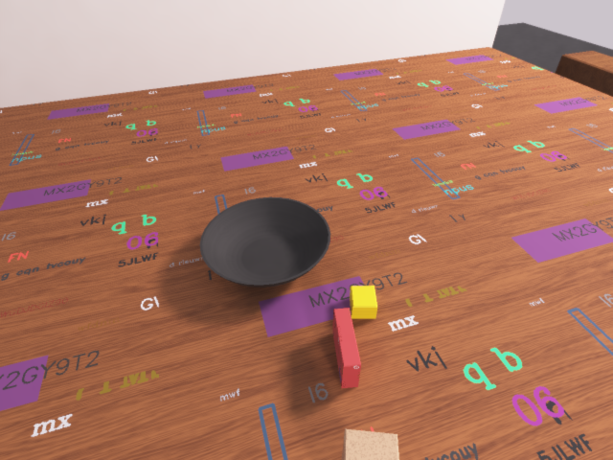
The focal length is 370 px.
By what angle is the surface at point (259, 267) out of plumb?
About 90°
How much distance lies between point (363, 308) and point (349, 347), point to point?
About 3 inches
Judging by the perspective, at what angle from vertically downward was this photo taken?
About 49°
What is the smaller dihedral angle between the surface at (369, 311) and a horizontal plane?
About 88°
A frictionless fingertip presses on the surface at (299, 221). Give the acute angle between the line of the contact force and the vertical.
About 46°
